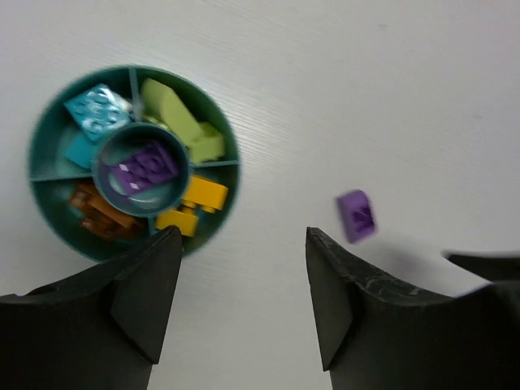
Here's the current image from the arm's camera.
**Question:** Would the purple brick located at (354, 203) make it through a 2 centimetres-wide passage? Write 1 for yes and 0 for no.
**Answer:** 0

**Question:** Say the depth of the lime green lego located at (165, 107). [cm] Round it. Leave out the unit.
**Answer:** 23

**Question:** What is the maximum extent of the purple brick located at (354, 203) in cm? Round it. Leave out the unit.
**Answer:** 6

**Question:** Which one is deeper in the image, the teal bowl located at (53, 140) or the purple brick located at (354, 203)?
**Answer:** purple brick

